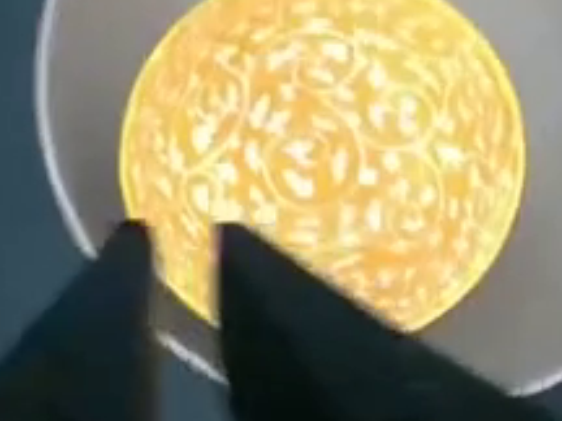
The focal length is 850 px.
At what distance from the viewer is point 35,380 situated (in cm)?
6.5

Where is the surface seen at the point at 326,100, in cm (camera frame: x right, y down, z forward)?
(1.3, -3.4, 26.0)

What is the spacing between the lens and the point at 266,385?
3.37 inches

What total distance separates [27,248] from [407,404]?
0.917ft

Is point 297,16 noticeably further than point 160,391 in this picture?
No

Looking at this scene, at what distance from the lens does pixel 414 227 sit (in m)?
0.263

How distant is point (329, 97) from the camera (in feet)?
0.854

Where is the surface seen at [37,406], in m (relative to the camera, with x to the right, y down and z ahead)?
(-0.018, 0.014, 0.061)

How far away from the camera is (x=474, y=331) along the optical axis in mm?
298

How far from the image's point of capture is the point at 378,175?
0.261m

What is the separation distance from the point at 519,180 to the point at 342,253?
0.055 m

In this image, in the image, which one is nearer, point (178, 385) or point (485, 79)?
point (485, 79)

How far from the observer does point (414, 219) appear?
262 millimetres

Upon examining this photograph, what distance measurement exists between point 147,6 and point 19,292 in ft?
0.408

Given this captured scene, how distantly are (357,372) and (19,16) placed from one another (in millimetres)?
283

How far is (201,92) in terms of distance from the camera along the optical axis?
0.263 meters

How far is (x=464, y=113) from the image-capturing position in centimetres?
26.2

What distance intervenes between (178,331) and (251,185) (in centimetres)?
5.4

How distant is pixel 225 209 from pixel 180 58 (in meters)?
0.049

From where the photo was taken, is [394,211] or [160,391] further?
[160,391]

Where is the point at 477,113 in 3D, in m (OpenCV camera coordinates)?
(0.056, -0.029, 0.262)
